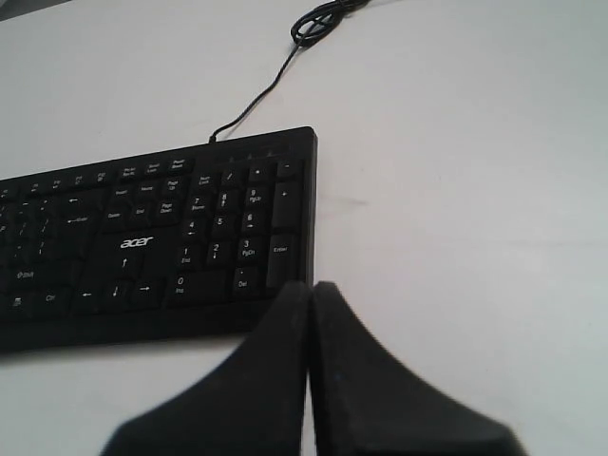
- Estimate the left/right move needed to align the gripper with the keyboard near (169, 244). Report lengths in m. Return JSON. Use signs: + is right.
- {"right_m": -0.082}
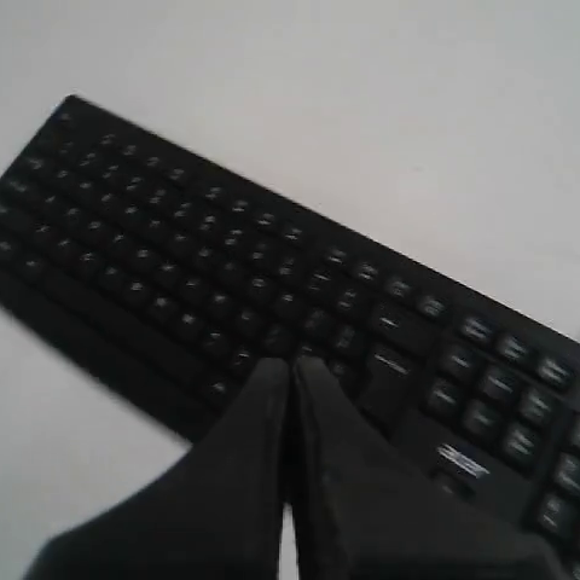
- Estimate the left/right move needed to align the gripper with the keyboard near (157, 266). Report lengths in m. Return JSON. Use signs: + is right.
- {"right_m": -0.072}
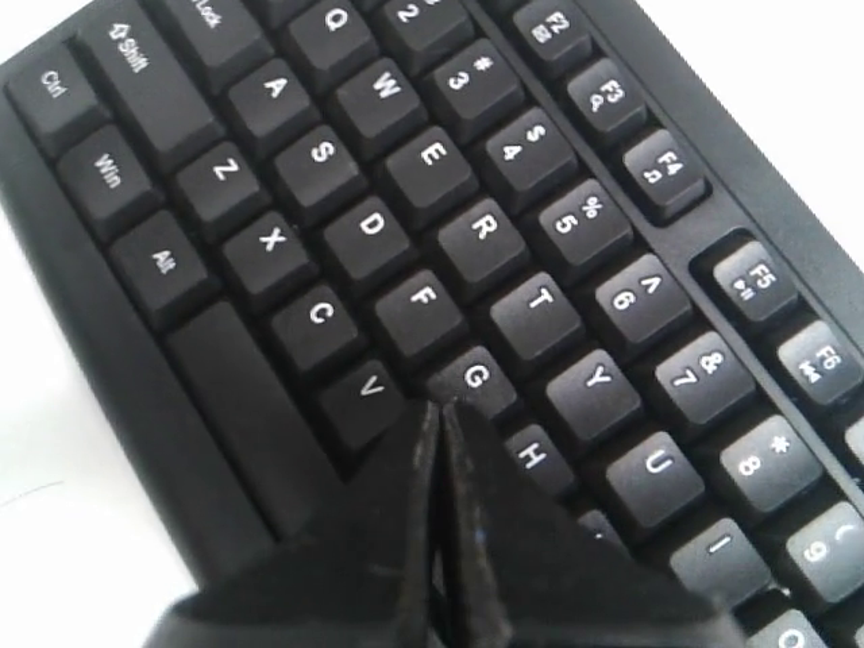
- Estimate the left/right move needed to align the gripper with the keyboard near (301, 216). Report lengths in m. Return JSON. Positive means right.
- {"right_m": -0.028}
